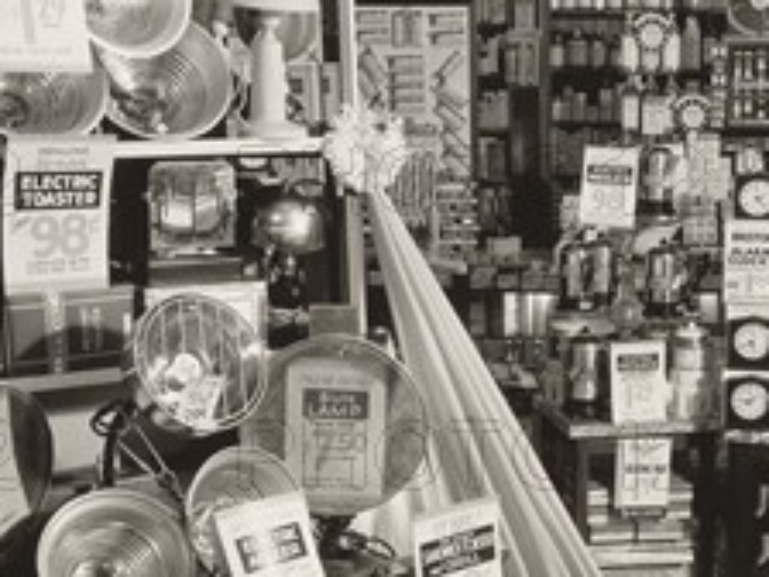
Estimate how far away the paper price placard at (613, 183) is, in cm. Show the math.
Opposite edges: (609, 145), (609, 231)
Real span: about 27.0 cm
Span in pixels = 231 - 145 = 86 px
Focal length: about 1550 px
Distance from the camera = focal length * real span / span in pixels = 1550 * 27.0 / 86 = 486.6 cm
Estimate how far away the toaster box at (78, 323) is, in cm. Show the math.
Opposite edges: (3, 336), (133, 325)
Real span: about 23.7 cm
Span in pixels = sqrt((133 - 3)^2 + (336 - 325)^2) = 130 px
Distance from the camera = focal length * real span / span in pixels = 1550 * 23.7 / 130 = 282.6 cm
